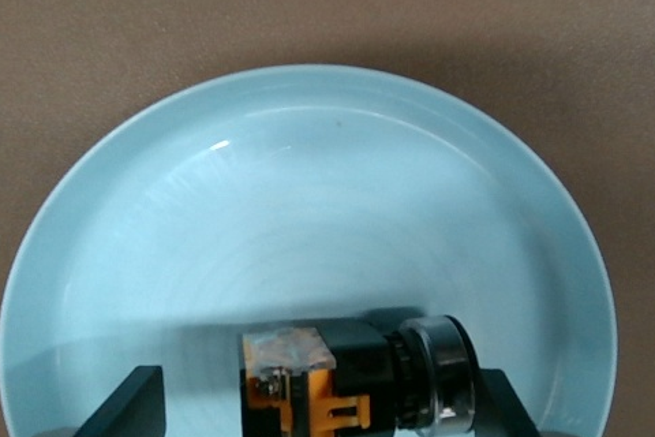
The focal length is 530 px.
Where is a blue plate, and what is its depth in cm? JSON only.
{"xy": [288, 191], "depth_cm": 16.2}
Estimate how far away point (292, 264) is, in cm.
16.6
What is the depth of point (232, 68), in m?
0.159
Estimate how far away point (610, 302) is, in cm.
15.7
